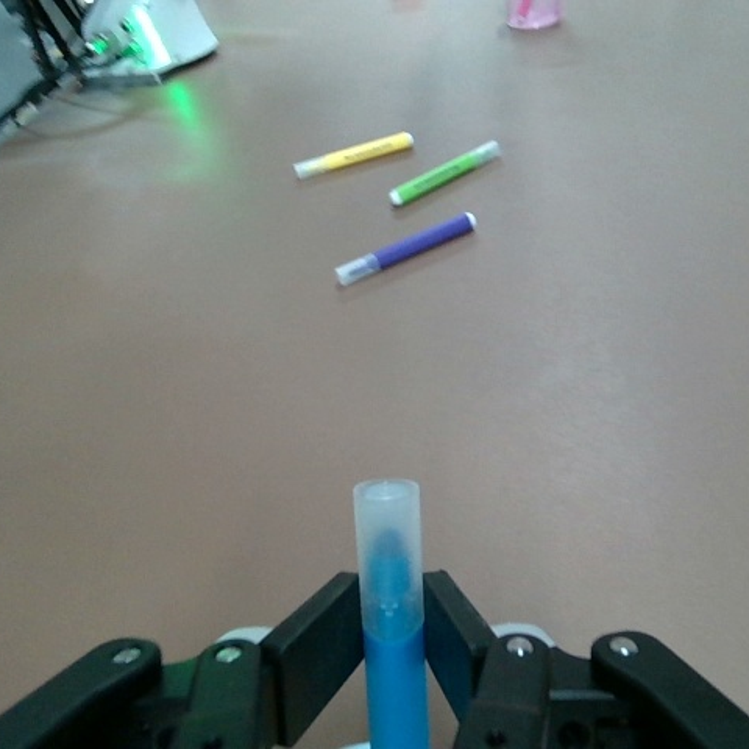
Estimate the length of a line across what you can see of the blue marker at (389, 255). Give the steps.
Real size: about 13.1 cm
Opposite edges: (339, 277), (475, 218)
Size in pixels = sqrt((475 - 339)^2 + (277 - 218)^2) = 148 px
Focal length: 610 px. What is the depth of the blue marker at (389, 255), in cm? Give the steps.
Distance = focal length * real size / size in pixels = 610 * 13.1 / 148 = 54.0 cm
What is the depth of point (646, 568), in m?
0.306
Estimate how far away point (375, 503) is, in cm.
13.9
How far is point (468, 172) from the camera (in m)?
0.610
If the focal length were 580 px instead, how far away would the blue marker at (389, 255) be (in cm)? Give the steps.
Distance = focal length * real size / size in pixels = 580 * 13.1 / 148 = 51.3 cm
